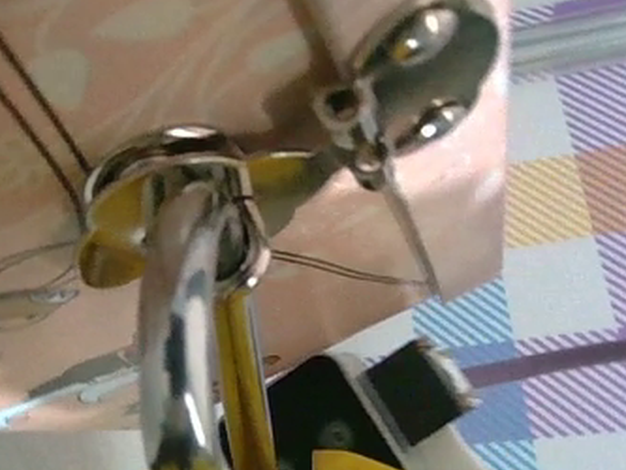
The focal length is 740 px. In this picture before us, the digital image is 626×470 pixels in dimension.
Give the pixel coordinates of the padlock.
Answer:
(194, 371)

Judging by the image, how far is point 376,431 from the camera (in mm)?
185

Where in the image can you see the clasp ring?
(168, 168)

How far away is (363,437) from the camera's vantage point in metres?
0.185

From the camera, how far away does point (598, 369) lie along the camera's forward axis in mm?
666

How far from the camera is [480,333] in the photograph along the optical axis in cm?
69.9

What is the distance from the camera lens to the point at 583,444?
0.645 m

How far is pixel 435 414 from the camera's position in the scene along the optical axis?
0.189 meters

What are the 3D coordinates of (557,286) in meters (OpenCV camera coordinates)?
(0.223, 0.047, 0.699)

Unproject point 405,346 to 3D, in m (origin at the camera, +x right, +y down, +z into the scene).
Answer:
(0.024, 0.029, 0.197)

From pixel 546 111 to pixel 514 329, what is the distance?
0.229 m

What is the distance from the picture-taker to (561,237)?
0.714 metres

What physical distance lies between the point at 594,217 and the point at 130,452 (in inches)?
22.17

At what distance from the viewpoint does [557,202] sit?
72.8 centimetres
